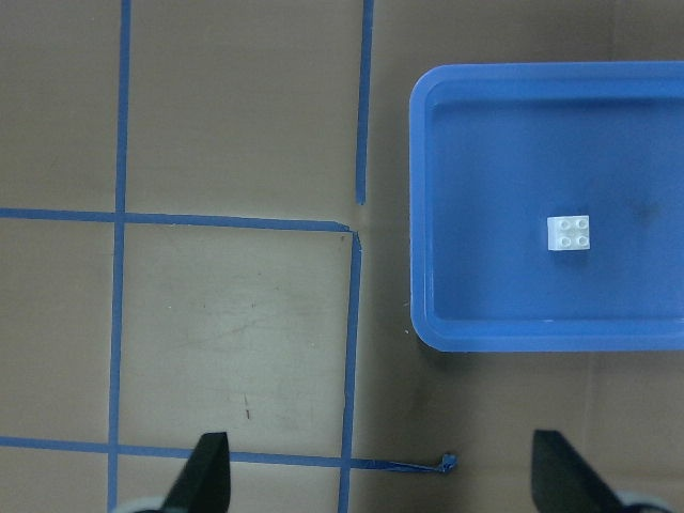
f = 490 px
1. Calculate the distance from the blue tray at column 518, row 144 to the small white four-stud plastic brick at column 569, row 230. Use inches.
3.8 in.
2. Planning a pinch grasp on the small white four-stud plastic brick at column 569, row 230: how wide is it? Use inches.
1.4 in.
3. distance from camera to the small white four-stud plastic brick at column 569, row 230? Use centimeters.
46.6 cm.
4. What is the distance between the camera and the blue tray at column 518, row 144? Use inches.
19.0 in.
